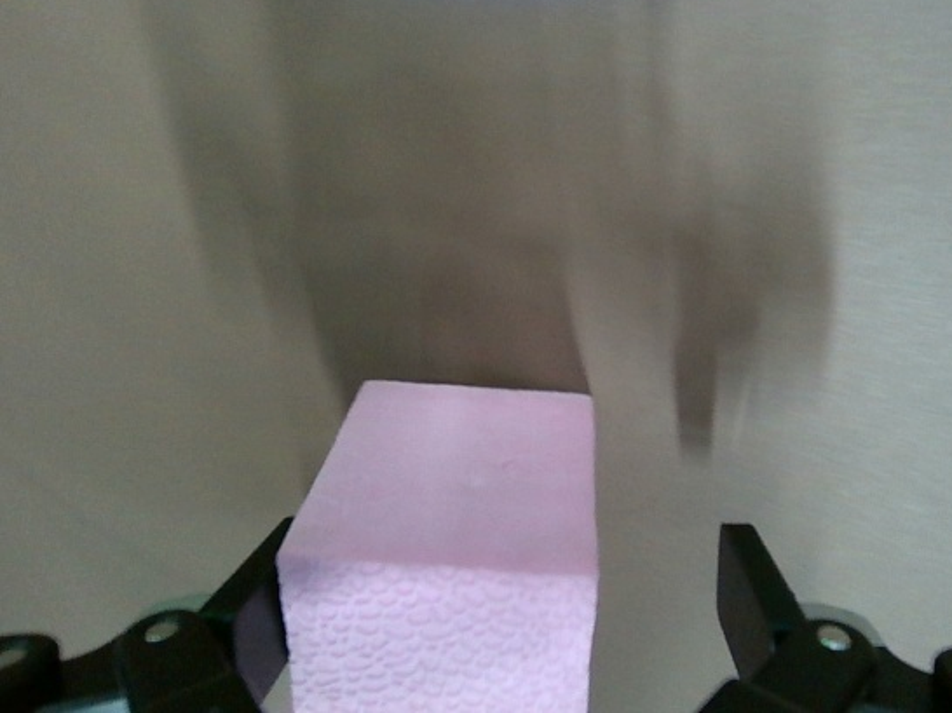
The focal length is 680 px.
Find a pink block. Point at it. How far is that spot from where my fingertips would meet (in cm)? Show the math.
Where the fingertips would meet: pixel (521, 557), depth ≈ 16.4 cm
Pink block: pixel (440, 551), depth ≈ 12.2 cm
Forward = object depth - fingertip depth = 12.2 - 16.4 = -4.2 cm
Right of the fingertips ≈ -1.2 cm
Down from the fingertips ≈ -1.7 cm
Straight-line distance = √(forward² + right² + down²) = √((-4.2)² + (-1.2)² + (-1.7)²) = 4.7 cm
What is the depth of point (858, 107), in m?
0.135
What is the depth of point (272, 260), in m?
0.179
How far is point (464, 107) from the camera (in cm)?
15.3
